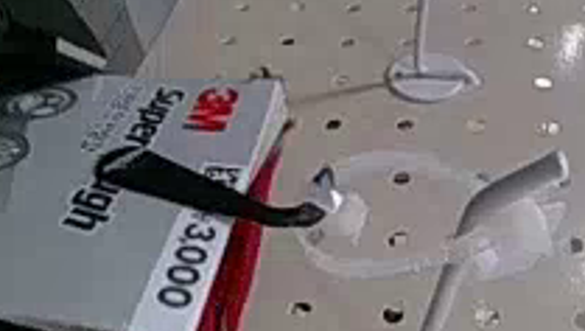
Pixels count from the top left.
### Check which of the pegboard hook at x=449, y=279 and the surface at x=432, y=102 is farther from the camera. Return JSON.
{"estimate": "surface at x=432, y=102"}

